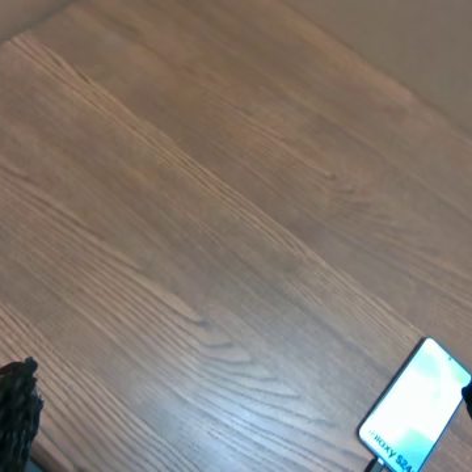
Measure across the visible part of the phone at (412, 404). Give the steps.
Actual size ≈ 7.9 cm
Edges: (388, 387), (445, 427)
Apparent size = √((445 - 388)² + (427 - 387)²) = 70 px
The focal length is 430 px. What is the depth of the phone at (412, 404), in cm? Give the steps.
Distance from the camera = focal length · actual size / apparent size = 430 · 7.9 / 70 = 48.5 cm
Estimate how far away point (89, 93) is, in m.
0.58
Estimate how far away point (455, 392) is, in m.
0.51
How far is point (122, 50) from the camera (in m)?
0.62
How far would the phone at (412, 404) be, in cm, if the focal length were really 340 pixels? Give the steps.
Distance from the camera = focal length · actual size / apparent size = 340 · 7.9 / 70 = 38.4 cm
